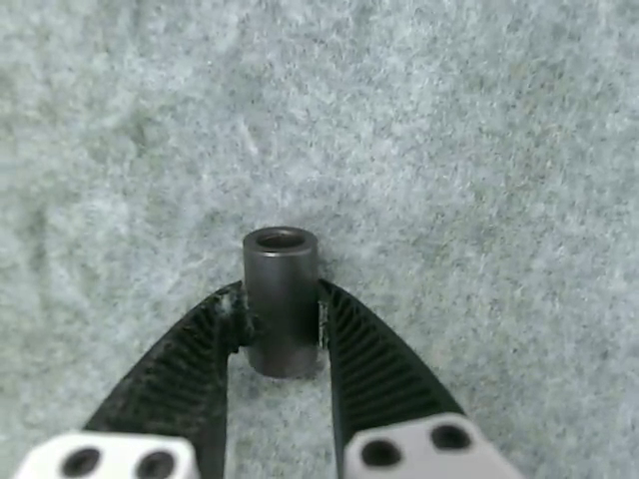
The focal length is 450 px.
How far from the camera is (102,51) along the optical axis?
0.113 metres

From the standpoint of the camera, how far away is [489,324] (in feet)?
0.459

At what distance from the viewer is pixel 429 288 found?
0.135 metres

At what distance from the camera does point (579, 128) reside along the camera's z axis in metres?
0.141

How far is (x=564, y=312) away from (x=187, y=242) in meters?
0.118

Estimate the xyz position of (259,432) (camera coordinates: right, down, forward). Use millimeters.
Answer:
(-16, 57, 129)

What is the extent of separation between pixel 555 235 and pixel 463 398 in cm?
5.8

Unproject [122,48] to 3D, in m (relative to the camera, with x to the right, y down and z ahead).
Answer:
(-0.048, -0.046, 0.113)

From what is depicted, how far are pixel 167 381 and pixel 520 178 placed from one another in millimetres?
114

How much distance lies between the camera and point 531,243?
141 mm

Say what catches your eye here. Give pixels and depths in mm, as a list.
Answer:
- dark sleeve (281, 289): 108 mm

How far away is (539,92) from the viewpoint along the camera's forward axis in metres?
0.138

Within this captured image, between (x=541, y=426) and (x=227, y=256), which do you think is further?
(x=541, y=426)

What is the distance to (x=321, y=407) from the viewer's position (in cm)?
13.2

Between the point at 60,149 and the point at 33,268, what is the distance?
3.0cm

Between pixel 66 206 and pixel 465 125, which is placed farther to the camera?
pixel 465 125

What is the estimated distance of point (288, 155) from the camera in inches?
4.87
